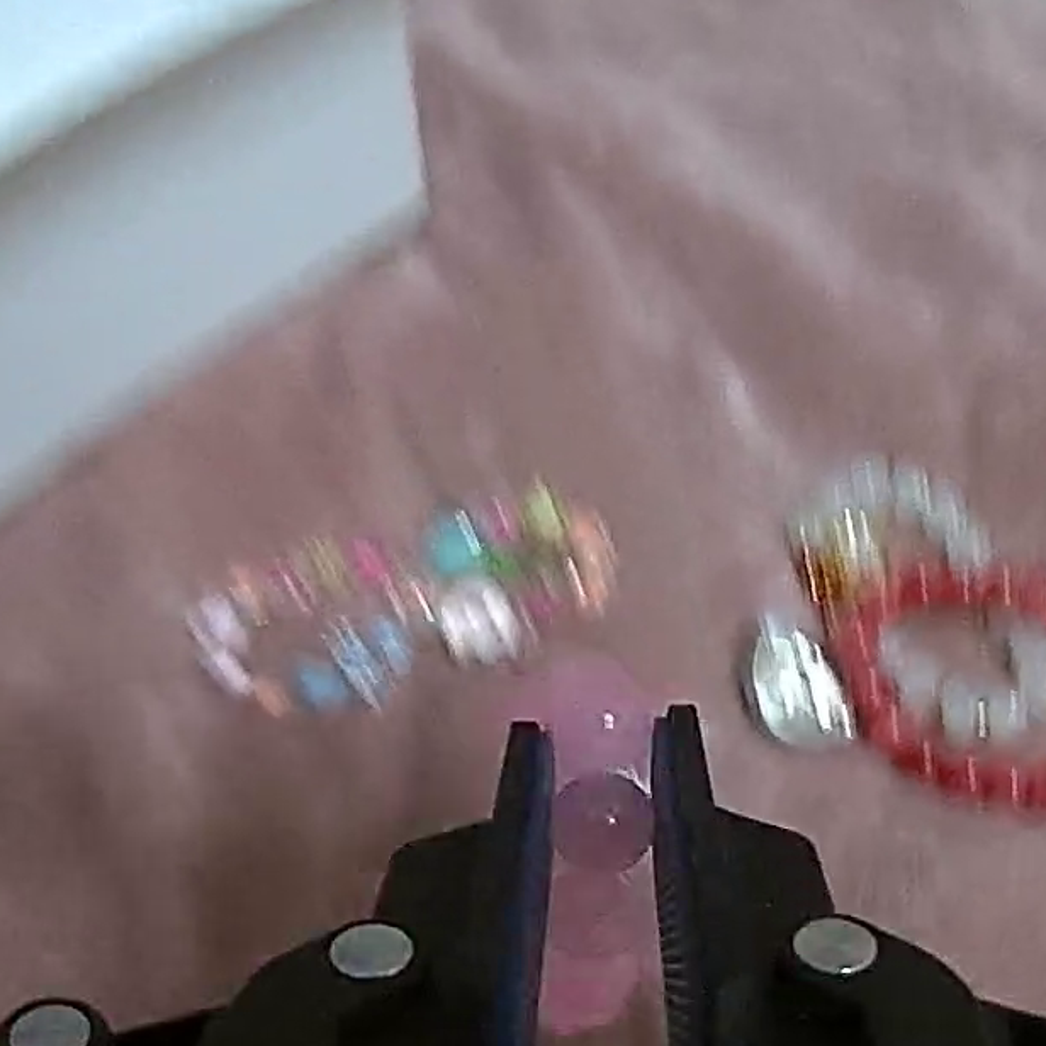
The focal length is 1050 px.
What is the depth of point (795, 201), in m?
0.28
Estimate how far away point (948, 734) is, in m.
0.20
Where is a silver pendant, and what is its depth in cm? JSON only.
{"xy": [798, 703], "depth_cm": 20.5}
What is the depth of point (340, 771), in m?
0.19
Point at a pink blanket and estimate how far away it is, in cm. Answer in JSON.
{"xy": [883, 243], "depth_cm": 27.5}
